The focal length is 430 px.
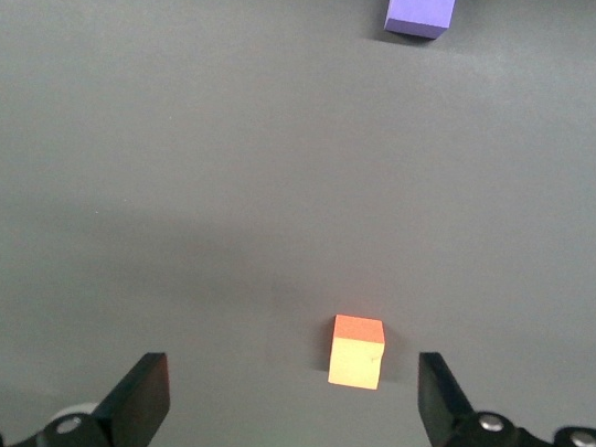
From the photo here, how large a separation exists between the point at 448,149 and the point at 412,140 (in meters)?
0.044

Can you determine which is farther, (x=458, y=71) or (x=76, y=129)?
(x=76, y=129)

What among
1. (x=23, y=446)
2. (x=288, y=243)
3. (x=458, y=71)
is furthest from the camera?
(x=288, y=243)

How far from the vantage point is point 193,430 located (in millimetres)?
622

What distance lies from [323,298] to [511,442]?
1.513 ft

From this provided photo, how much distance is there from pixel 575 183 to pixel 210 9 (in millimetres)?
476

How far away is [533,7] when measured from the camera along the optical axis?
455mm

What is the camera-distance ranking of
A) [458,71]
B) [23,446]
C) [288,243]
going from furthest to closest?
[288,243]
[458,71]
[23,446]

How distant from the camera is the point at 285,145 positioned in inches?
20.43

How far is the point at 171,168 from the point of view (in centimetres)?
54.2

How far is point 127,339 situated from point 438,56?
1.787 ft

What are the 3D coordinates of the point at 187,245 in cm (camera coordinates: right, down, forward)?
(-14.4, 2.9, 56.2)

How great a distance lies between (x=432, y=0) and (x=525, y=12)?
12.6 cm

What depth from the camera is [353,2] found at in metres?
0.475

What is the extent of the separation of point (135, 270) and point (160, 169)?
143 millimetres

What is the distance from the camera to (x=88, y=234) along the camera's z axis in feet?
1.885

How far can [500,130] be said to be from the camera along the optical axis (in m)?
0.487

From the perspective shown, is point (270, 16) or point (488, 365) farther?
point (488, 365)

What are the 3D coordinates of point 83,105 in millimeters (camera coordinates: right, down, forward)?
(-268, -148, 537)

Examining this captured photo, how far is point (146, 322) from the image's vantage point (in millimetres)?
592

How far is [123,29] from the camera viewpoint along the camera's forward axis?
1.678ft

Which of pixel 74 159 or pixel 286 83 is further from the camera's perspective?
pixel 74 159

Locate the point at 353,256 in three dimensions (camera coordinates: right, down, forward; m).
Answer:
(0.071, 0.042, 0.539)
